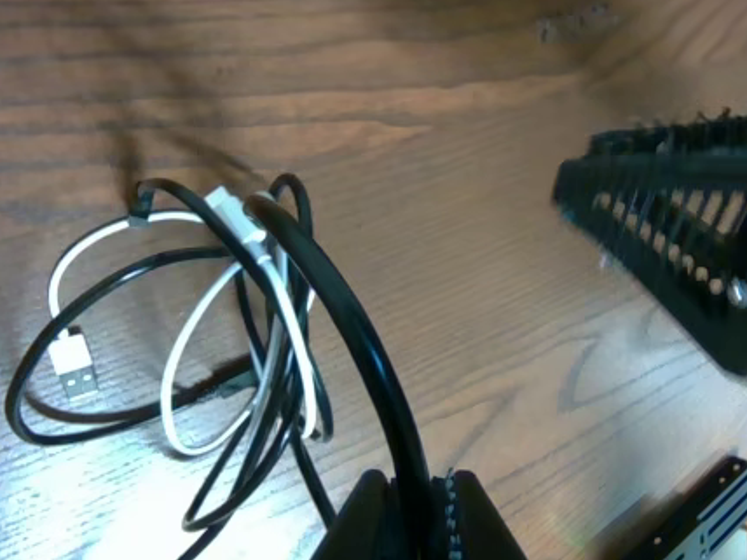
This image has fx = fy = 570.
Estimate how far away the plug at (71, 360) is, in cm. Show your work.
True span ≈ 2.7 cm
Edges: (63, 335), (83, 395)
Apparent span = √((83 - 63)² + (395 - 335)²) = 63 px
Depth = focal length · true span / apparent span = 570 · 2.7 / 63 = 24.4 cm
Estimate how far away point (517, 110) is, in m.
0.360
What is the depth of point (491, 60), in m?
0.343
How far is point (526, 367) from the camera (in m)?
0.394
